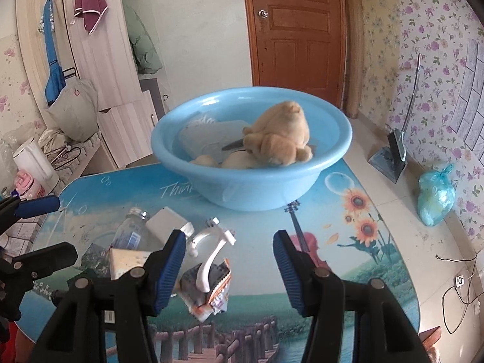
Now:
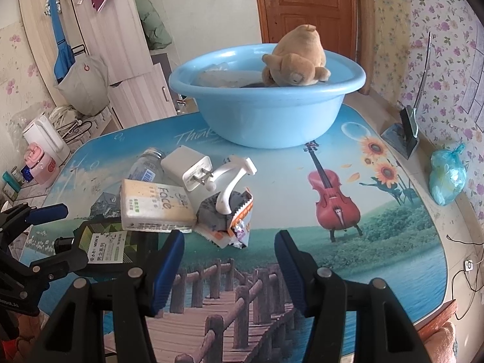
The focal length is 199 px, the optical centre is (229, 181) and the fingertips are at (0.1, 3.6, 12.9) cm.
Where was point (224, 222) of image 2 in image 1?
[203, 297]
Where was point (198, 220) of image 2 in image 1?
[181, 288]
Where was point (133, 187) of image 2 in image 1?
[121, 259]
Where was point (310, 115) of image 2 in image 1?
[290, 186]
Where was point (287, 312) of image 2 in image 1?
out of view
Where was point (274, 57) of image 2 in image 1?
[254, 137]
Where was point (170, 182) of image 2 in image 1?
[155, 245]
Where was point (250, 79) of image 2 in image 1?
[233, 137]
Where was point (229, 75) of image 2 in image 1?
[211, 134]
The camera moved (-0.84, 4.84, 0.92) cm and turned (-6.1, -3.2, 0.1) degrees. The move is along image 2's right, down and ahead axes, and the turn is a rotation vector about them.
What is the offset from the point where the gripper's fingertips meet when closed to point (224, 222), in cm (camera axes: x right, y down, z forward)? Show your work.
Same point in image 1: (203, 297)
Lens distortion: too large to triangulate
Depth ≈ 13.9 cm
Right of the camera = (x - centre x) * depth / focal length = (224 - 229) * 13.9 / 199 = -0.3 cm
Down from the camera = (y - centre y) * depth / focal length = (222 - 181) * 13.9 / 199 = 2.9 cm
From the fingertips = (right, down, depth) - fingertips = (-0.3, 2.9, 13.9) - (0.1, 3.6, 12.9) = (-0.4, -0.7, 1.0) cm
Between the fingers? maybe
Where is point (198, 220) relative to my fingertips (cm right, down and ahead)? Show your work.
Same point in image 1: (181, 288)
Lens distortion: too large to triangulate
Depth ≈ 16.3 cm
Right of the camera = (x - centre x) * depth / focal length = (198 - 229) * 16.3 / 199 = -2.5 cm
Down from the camera = (y - centre y) * depth / focal length = (220 - 181) * 16.3 / 199 = 3.2 cm
From the fingertips = (right, down, depth) - fingertips = (-2.5, 3.2, 16.3) - (0.1, 3.6, 12.9) = (-2.6, -0.4, 3.4) cm
Between the fingers? no
